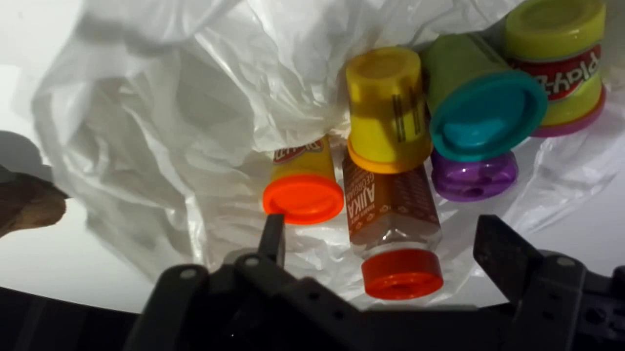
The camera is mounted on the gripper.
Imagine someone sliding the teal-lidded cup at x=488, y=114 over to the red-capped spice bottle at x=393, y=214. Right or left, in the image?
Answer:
left
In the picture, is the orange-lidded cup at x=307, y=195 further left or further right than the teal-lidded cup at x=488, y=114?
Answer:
left
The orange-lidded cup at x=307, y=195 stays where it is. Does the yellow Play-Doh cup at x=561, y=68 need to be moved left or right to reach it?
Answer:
left
